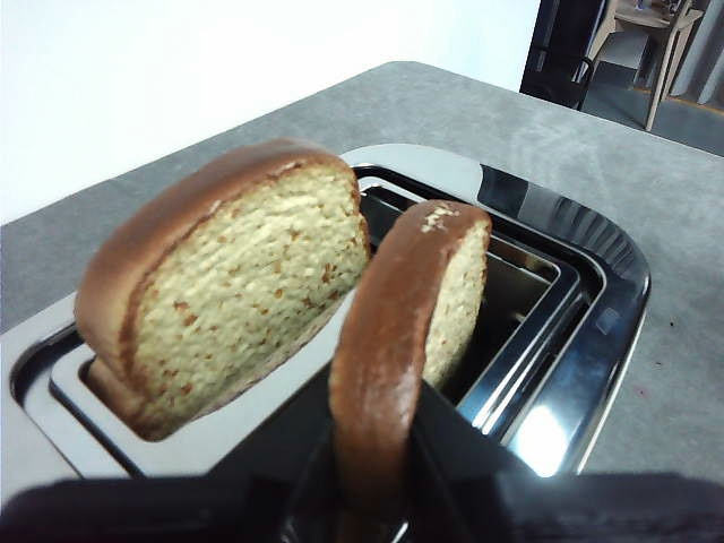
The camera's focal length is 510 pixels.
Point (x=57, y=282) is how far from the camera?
16.8 in
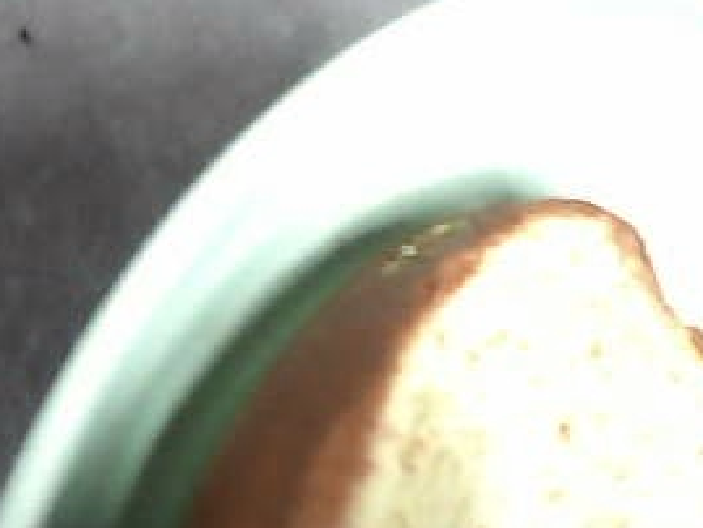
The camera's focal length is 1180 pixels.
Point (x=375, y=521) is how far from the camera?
4.3 in
